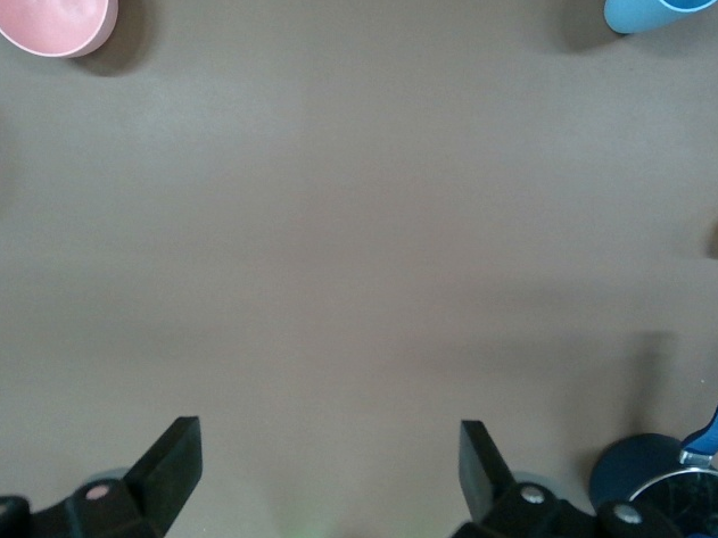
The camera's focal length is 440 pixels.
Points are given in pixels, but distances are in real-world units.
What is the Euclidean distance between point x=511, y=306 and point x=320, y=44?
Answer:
About 15.6 inches apart.
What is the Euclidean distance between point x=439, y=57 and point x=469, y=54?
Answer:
About 1.4 inches apart.
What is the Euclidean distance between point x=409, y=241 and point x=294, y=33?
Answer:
About 10.9 inches apart.
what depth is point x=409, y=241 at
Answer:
It's roughly 21.8 inches from the lens.
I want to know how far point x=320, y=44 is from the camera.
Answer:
Roughly 19.9 inches.
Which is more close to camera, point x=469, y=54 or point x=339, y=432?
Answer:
I'd say point x=469, y=54.
